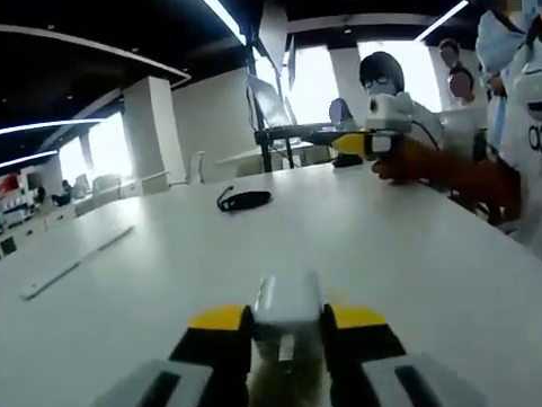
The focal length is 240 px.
Judging by eye, the spot at <414, 80> is 12.6ft from the camera.
Measured from the camera, the spot at <210, 96> is 16.0ft away.
The estimated distance from the spot at <414, 80> to the spot at <108, 116> is 24.1ft.
The camera is separated from the spot at <109, 317> by 0.5ft.
The actual distance between the spot at <358, 0> and the spot at <109, 317> is close to 13.8ft.
The range from the camera to the spot at <197, 212> is 1.5ft.
